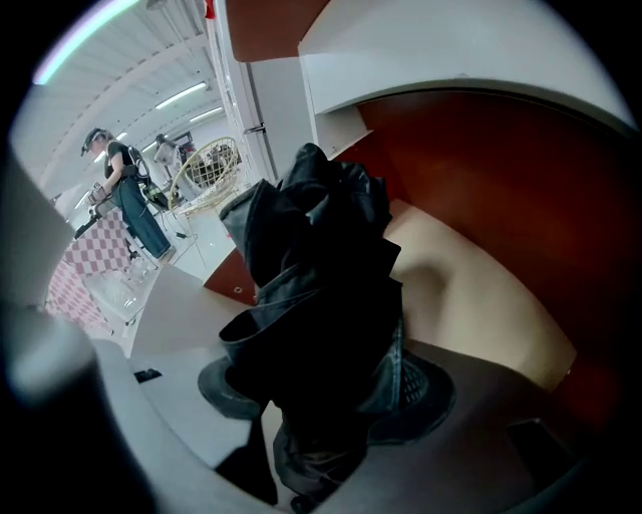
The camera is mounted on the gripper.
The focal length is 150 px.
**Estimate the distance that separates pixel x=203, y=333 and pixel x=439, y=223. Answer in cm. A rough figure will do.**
28

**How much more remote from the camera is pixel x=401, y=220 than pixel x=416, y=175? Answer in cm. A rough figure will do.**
4

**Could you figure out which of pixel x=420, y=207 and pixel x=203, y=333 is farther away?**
pixel x=420, y=207

